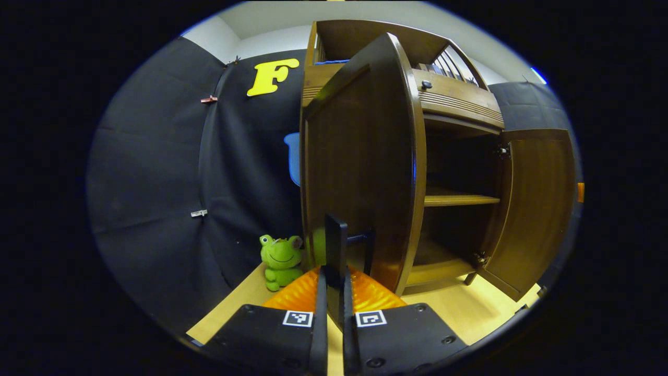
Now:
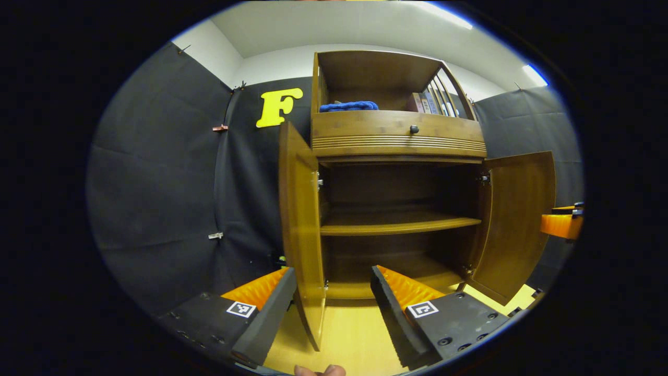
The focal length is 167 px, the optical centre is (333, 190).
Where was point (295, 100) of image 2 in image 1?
[290, 69]
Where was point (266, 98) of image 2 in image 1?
[260, 69]
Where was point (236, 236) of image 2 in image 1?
[221, 213]
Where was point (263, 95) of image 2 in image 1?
[257, 66]
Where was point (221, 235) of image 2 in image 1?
[205, 212]
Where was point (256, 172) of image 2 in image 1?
[244, 142]
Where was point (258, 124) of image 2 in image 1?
[249, 93]
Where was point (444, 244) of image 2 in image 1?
[451, 227]
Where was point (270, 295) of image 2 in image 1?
on the gripper
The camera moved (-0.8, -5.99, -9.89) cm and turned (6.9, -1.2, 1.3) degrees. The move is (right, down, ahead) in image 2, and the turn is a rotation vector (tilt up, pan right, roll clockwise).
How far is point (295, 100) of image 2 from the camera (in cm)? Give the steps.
Same point in image 1: (290, 69)
Lens distortion: too large to triangulate
Depth ≈ 88.8 cm
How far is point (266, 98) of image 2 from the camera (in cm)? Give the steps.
Same point in image 1: (260, 69)
Lens distortion: too large to triangulate
Depth ≈ 88.4 cm
